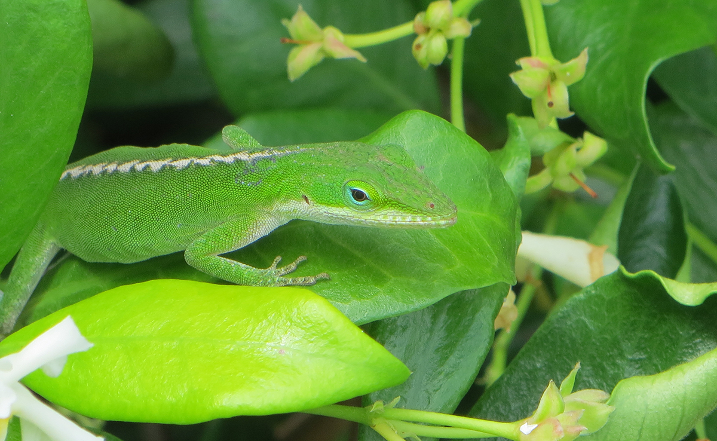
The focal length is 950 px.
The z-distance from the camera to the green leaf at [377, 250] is 4.7 inches.
